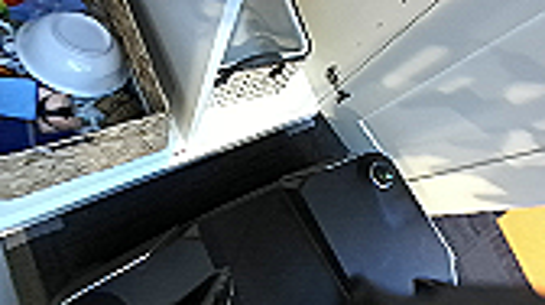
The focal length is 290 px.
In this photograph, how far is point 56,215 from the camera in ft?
2.010

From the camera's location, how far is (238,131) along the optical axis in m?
0.736

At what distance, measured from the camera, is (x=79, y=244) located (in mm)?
615

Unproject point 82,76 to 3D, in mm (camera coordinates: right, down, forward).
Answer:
(-356, -161, 553)

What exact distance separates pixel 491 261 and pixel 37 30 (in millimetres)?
1440

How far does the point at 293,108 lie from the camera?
81.2 cm

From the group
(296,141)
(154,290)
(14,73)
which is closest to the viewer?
(154,290)

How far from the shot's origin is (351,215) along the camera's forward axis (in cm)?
54.5

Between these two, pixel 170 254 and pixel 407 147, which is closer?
pixel 170 254

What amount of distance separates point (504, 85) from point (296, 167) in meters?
0.502

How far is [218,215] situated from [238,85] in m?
0.298

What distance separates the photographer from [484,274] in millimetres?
1003

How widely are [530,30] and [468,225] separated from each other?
0.824 m

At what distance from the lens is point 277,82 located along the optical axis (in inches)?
28.49

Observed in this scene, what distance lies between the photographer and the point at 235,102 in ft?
2.424

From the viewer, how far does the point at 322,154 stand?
34.89 inches

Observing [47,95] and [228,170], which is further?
[228,170]

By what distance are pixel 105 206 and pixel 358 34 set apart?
680 millimetres

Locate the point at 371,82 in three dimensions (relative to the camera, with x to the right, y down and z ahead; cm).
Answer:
(23.7, -18.0, 67.1)

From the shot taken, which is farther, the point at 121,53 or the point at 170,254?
the point at 121,53

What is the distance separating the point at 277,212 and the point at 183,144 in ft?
0.920

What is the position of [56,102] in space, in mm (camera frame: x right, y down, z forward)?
(-411, -113, 560)

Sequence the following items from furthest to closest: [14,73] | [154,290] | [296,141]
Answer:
[296,141] > [14,73] > [154,290]
